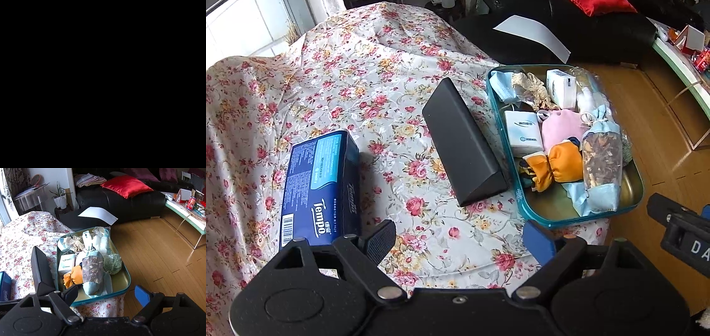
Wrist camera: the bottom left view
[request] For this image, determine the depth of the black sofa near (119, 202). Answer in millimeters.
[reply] About 951 millimeters
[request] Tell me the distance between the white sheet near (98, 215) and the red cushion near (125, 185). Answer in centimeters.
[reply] About 51 centimeters
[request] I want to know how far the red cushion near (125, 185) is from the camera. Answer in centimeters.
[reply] About 95 centimeters
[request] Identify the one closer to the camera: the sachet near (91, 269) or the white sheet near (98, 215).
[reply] The sachet
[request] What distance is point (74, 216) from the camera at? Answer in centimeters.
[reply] About 79 centimeters
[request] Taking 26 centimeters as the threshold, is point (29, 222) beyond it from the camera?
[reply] Yes
